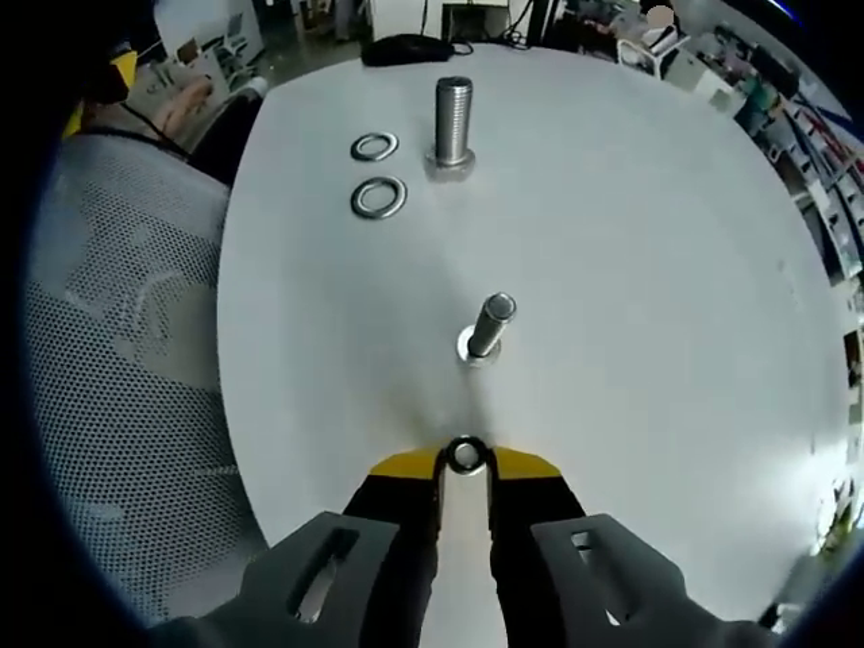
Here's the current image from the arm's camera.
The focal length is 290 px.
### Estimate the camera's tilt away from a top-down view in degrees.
approximately 17°

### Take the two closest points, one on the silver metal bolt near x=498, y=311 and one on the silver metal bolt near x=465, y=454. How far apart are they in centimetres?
approximately 3.9 cm

